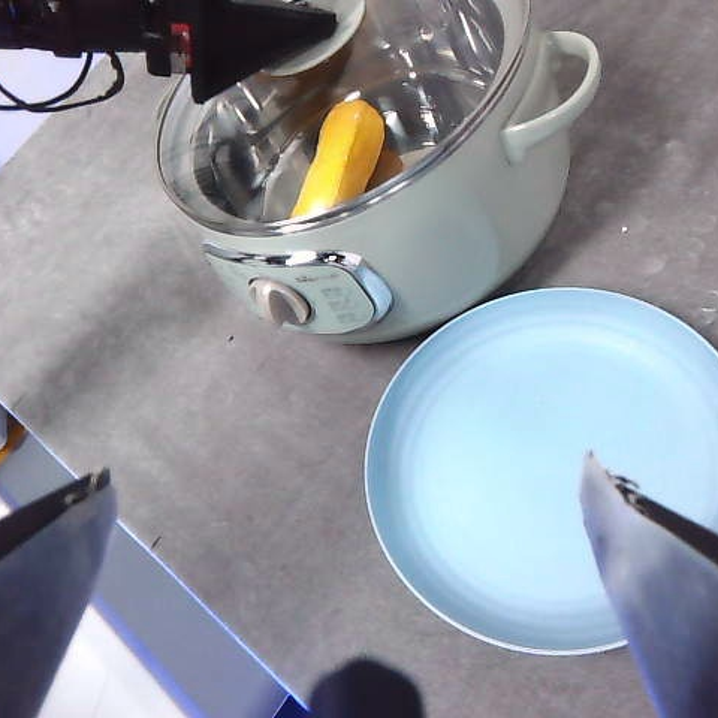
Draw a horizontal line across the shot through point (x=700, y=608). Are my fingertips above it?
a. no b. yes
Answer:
b
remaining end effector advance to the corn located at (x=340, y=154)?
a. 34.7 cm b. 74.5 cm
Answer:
a
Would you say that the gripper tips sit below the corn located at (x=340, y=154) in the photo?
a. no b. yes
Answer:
b
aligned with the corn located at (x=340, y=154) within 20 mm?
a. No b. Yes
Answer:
a
